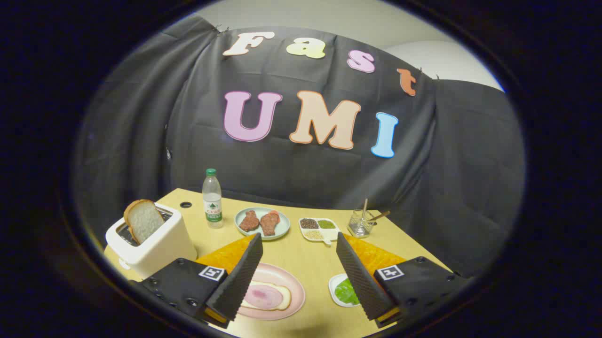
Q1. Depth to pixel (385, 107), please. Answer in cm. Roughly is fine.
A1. Maybe 81 cm.

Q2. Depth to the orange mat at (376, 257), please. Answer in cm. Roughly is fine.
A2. Maybe 9 cm.

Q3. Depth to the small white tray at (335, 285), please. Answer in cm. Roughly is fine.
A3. Maybe 30 cm.

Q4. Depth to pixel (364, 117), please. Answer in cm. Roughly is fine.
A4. Maybe 81 cm.

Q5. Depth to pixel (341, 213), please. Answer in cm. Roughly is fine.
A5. Maybe 78 cm.

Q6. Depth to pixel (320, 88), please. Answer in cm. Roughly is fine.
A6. Maybe 72 cm.

